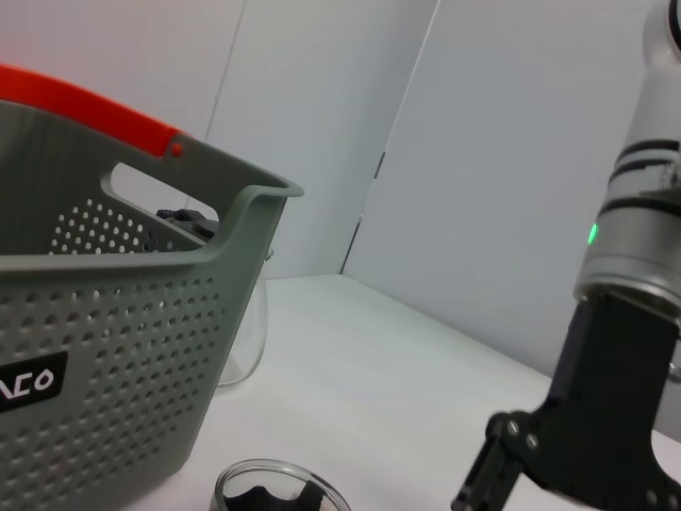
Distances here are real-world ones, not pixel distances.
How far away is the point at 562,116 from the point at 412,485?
0.591 m

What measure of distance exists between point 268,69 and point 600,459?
21.34 inches

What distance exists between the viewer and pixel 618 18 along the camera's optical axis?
849mm

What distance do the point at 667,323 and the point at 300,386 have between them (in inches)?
13.67

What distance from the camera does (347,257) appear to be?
3.430 ft

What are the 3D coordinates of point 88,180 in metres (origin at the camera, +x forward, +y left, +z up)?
(0.485, 0.182, 0.059)

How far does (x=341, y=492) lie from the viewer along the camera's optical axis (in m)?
0.458

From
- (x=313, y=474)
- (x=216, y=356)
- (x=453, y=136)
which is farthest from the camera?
(x=453, y=136)

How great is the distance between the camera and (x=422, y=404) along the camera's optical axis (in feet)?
2.151

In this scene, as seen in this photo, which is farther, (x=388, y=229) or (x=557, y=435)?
(x=388, y=229)

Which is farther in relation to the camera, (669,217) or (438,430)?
(438,430)

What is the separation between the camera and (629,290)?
0.325 m

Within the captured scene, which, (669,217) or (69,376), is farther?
(669,217)

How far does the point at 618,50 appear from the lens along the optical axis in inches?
33.50

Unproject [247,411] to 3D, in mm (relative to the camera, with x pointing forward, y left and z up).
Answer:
(522, 69, -122)

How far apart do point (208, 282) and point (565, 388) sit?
0.186m

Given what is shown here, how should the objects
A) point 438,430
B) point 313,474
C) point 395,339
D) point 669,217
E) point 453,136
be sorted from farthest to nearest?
point 453,136 > point 395,339 > point 438,430 > point 313,474 > point 669,217

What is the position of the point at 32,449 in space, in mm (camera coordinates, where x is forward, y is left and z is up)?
(277, 127, -80)

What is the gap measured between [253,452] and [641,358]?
0.270 meters

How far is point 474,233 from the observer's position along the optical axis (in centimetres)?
94.9

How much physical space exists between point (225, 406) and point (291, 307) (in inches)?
11.73

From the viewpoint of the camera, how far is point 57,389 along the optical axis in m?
0.275

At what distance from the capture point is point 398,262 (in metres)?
1.005
